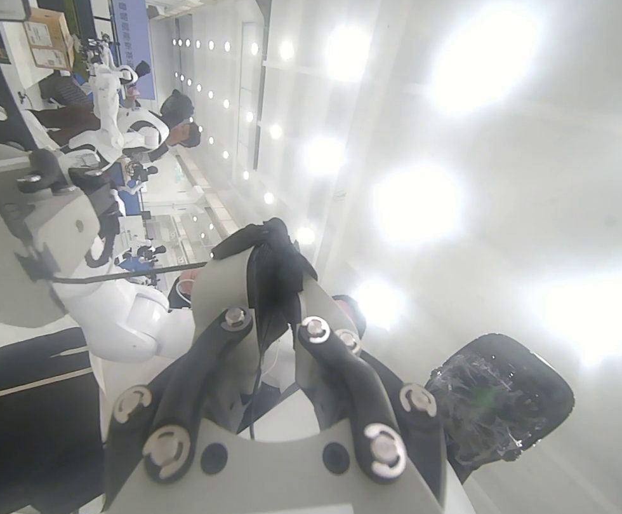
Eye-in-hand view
**Question:** Please report the distance between the lens and the spot at pixel [344, 171]. [metres] Roughly is fine. Return JSON.
**Answer:** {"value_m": 4.7}

**Question:** Please report the distance between the lens and the spot at pixel [351, 152]. [metres] Roughly is fine. Return JSON.
**Answer:** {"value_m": 4.6}

**Question:** Please report the distance between the lens and the spot at pixel [600, 288]. [metres] Roughly is fine. Return JSON.
**Answer:** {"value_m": 3.2}

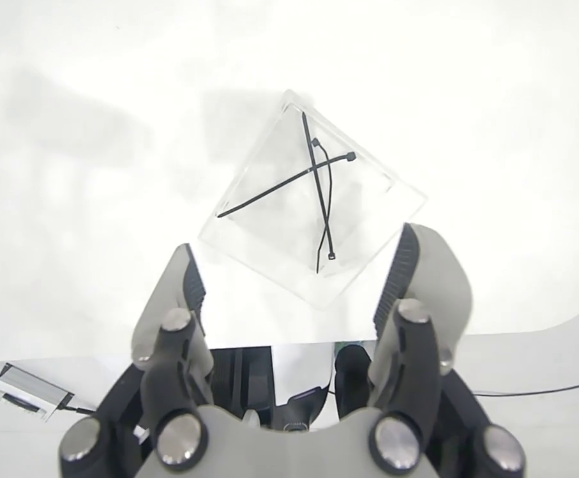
**Question:** Please report the distance between the lens and the white table located at [48, 114]. [metres] Roughly is fine. Return JSON.
**Answer:** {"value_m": 0.2}

**Question:** Please report the distance between the lens and the spot at pixel [429, 214]. [metres] Roughly is fine. Return JSON.
**Answer:** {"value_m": 0.2}

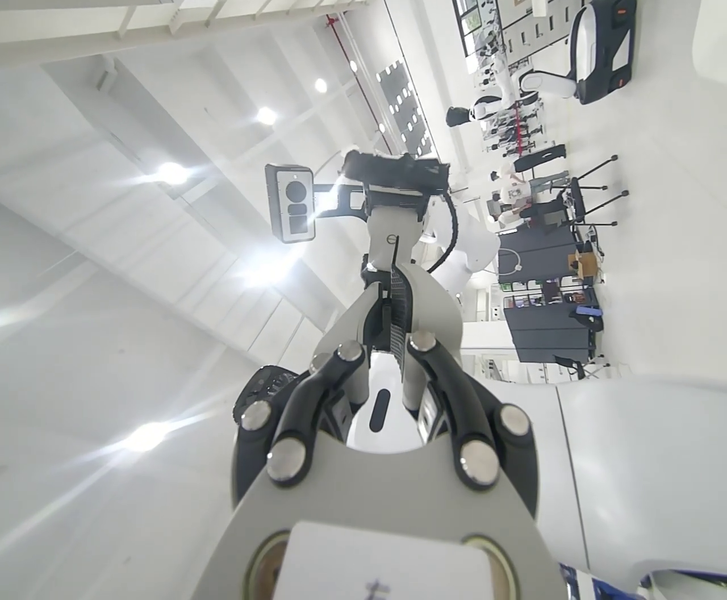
**Question:** Please report the distance between the lens and the spot at pixel [157, 353]. [metres] Roughly is fine. Return JSON.
**Answer:** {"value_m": 3.5}

**Question:** Please report the distance between the lens and the spot at pixel [102, 479]. [metres] Roughly is fine. Return JSON.
**Answer:** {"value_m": 2.9}

